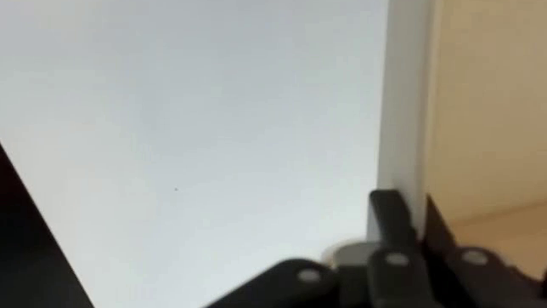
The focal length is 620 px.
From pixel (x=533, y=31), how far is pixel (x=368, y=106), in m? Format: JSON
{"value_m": 0.13}

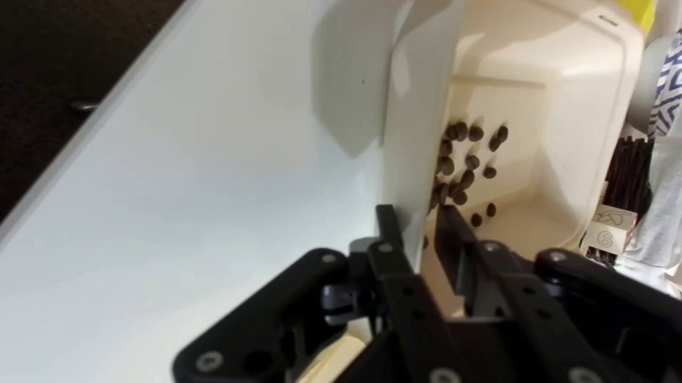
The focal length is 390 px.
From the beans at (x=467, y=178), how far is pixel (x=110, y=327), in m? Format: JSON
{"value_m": 0.19}

